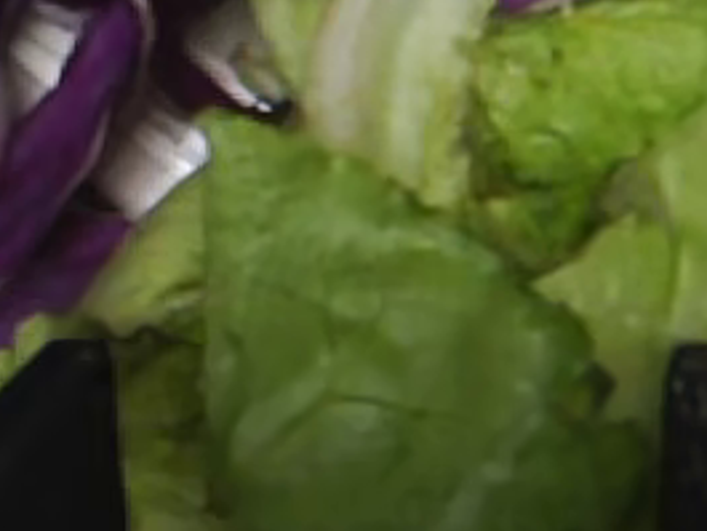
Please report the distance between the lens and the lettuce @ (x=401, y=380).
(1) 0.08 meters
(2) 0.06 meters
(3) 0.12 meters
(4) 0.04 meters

3

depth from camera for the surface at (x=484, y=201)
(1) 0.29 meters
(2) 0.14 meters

2

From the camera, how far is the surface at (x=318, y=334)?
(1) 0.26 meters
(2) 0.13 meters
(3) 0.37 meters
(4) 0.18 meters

2

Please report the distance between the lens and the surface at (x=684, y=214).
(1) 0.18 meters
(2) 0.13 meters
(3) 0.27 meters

2

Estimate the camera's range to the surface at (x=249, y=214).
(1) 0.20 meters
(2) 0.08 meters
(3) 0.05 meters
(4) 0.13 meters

4

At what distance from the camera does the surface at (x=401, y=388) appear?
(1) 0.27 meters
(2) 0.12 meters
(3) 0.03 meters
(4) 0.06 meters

2

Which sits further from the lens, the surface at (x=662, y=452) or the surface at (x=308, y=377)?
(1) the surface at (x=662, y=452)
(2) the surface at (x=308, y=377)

2

